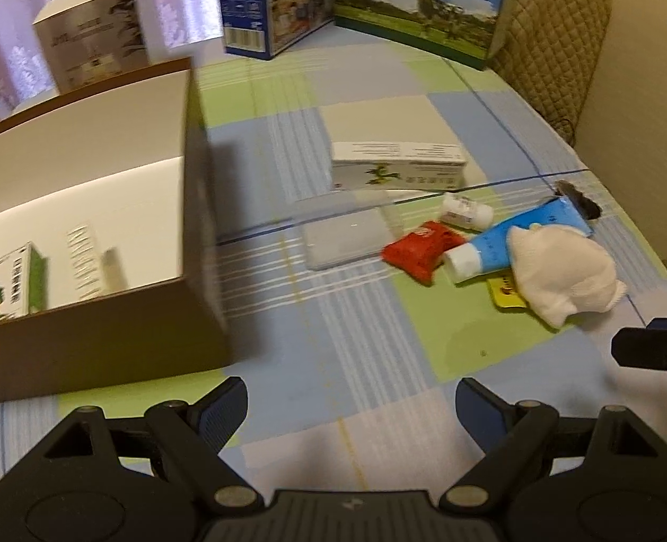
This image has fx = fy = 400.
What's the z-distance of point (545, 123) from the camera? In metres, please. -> Somewhere near 0.455 metres.
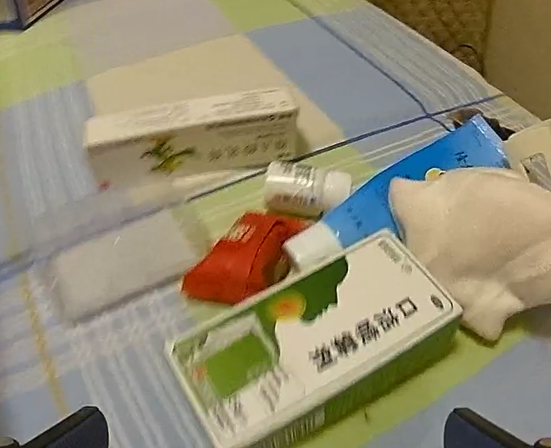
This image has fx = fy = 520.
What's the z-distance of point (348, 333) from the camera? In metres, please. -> Somewhere near 0.198 metres.
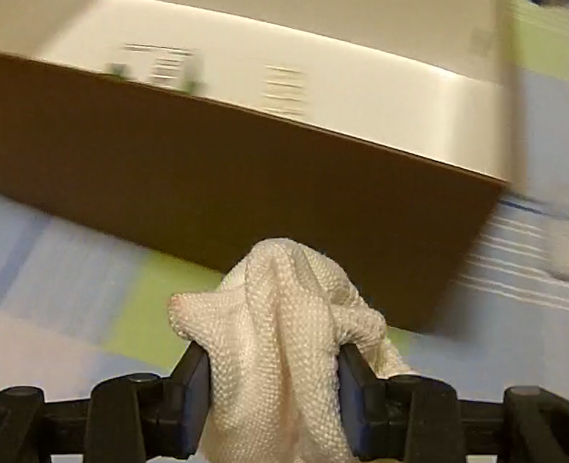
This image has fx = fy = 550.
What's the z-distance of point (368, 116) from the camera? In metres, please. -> Somewhere near 0.379 metres.
